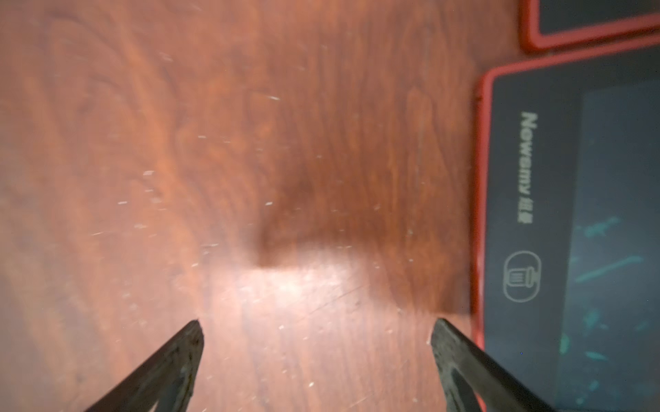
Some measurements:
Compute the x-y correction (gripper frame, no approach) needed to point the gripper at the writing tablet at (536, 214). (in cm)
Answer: right: 8.0 cm, up: 4.5 cm
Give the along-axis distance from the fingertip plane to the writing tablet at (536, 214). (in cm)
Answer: 1.4 cm
